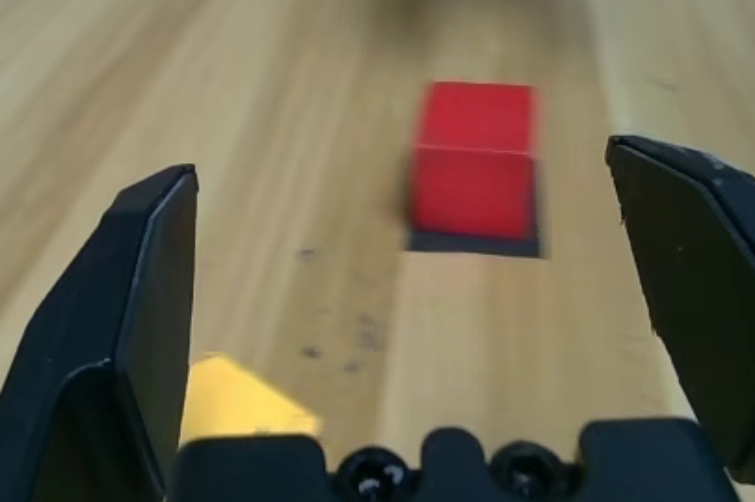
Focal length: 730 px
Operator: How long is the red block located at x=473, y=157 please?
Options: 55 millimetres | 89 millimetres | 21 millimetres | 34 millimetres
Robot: 55 millimetres
